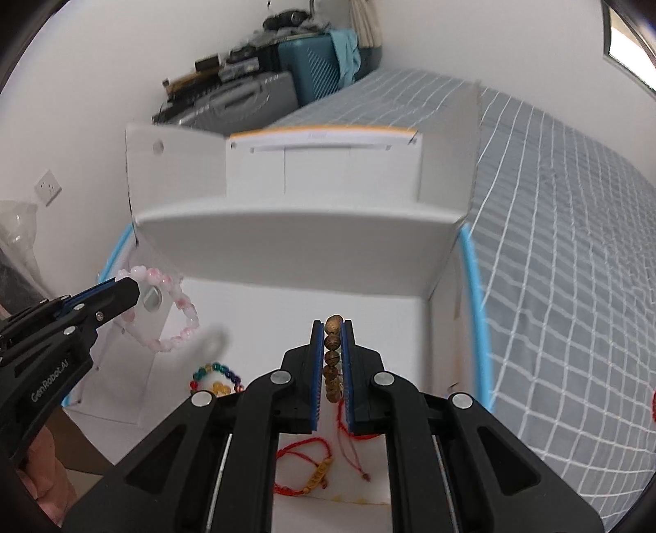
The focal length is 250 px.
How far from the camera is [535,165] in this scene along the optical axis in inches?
17.67

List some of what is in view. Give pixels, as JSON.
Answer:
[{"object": "red cord bracelet", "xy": [306, 468]}, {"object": "multicolored bead bracelet", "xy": [216, 367]}, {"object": "pink-and-white bead bracelet", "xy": [172, 303]}]

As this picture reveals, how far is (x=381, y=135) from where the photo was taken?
0.359 meters

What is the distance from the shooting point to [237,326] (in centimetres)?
26.6

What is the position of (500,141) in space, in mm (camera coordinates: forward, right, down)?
(518, 454, -346)

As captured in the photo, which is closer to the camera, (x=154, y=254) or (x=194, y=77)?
(x=154, y=254)

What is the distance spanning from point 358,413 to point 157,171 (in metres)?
0.336

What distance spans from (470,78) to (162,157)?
3.566 ft

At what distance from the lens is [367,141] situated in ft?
1.197

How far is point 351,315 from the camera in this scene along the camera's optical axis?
0.264 metres

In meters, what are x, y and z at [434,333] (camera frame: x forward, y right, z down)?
(0.226, 0.097, 0.064)

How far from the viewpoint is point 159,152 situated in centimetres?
24.2

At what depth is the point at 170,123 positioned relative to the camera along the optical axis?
1.642ft

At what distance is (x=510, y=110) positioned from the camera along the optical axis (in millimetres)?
584

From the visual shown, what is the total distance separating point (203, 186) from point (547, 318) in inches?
20.89

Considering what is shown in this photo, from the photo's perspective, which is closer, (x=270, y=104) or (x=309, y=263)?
(x=309, y=263)

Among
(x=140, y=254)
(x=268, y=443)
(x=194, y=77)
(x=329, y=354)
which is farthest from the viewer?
(x=194, y=77)

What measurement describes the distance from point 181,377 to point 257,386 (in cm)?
24.3
